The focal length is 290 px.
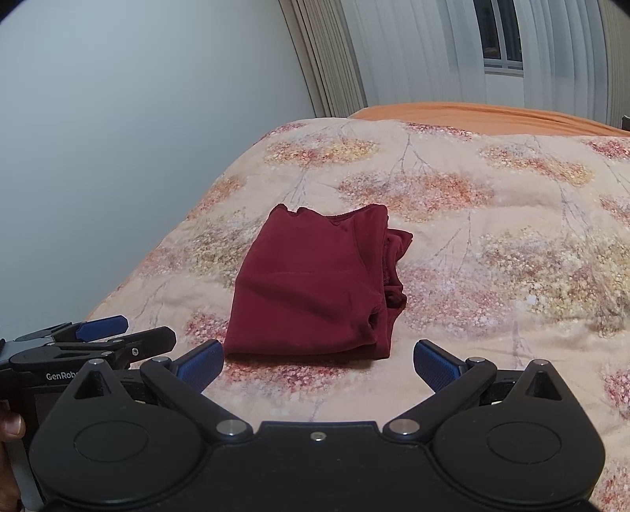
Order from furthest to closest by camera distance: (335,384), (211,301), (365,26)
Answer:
(365,26)
(211,301)
(335,384)

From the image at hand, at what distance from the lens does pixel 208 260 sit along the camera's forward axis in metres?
0.51

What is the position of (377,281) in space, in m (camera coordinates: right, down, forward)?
(0.063, 0.012, 0.333)

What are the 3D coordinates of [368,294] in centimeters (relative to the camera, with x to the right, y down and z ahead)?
(4.8, 2.5, 30.3)

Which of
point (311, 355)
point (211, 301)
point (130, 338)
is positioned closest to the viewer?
point (130, 338)

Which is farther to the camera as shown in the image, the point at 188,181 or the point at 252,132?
the point at 252,132

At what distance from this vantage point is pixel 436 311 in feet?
1.08

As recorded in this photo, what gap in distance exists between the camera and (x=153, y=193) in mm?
1323

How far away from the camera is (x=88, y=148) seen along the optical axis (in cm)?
93.9

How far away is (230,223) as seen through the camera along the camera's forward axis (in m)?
0.58

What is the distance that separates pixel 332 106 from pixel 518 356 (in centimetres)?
285.1

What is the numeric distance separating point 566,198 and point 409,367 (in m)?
0.45

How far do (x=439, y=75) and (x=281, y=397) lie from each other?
8.839 ft

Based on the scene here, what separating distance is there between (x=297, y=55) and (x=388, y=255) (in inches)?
109.35

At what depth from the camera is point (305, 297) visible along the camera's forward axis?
33.4 cm

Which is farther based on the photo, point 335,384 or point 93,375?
point 335,384

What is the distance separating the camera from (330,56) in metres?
2.19

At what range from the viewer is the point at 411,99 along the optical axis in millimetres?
2241

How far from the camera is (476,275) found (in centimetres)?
35.3

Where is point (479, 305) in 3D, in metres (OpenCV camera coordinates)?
(0.191, 0.043, 0.319)

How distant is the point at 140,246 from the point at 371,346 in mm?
1413

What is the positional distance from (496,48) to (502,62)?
14.04 inches

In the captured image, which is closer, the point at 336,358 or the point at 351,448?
the point at 351,448
